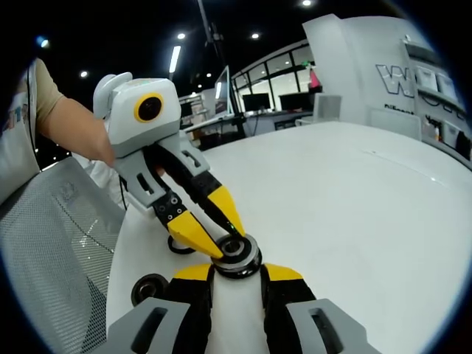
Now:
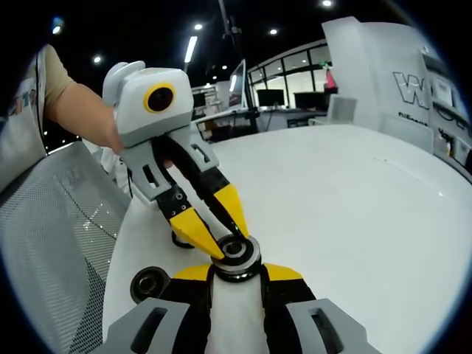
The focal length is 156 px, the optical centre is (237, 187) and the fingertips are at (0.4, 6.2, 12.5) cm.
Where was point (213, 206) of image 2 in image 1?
[208, 208]
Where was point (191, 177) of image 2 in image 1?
[184, 182]
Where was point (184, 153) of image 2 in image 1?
[175, 159]
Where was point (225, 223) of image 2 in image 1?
[221, 223]
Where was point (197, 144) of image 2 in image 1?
[187, 150]
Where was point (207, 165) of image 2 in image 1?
[198, 170]
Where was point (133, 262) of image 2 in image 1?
[133, 270]
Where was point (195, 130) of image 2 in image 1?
[184, 137]
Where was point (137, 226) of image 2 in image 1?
[134, 235]
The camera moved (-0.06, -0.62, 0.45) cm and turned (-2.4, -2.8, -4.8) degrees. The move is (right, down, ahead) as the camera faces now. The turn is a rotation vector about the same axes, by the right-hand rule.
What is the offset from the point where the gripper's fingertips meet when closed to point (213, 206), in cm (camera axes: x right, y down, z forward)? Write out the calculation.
In image 1: (208, 208)
Lens distortion: small
Without the rotation = (208, 208) rotated by (2.4, 2.8, 4.8) degrees = (215, 199)
Shift in y = 199 - 206 = -7 px, too small to triangulate
Depth ~ 13.8 cm
Right of the camera = (x - centre x) * depth / focal length = (213 - 237) * 13.8 / 156 = -2.1 cm
Down from the camera = (y - centre y) * depth / focal length = (206 - 187) * 13.8 / 156 = 1.7 cm
Offset = (right, down, depth) - fingertips = (-2.1, 1.7, 13.8) - (0.4, 6.2, 12.5) = (-2.5, -4.5, 1.3) cm
If I closed now, would that point be between the fingertips? no
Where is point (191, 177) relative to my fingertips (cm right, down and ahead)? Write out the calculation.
In image 1: (184, 182)
Lens distortion: small
Without the rotation = (184, 182) rotated by (2.4, 2.8, 4.8) degrees = (193, 172)
Shift in y = 172 - 177 = -5 px, too small to triangulate
Depth ~ 14.3 cm
Right of the camera ~ -4.4 cm
Down from the camera ~ -0.9 cm
Offset = (right, down, depth) - fingertips = (-4.4, -0.9, 14.3) - (0.4, 6.2, 12.5) = (-4.8, -7.1, 1.8) cm
If I closed now, would that point be between the fingertips? no
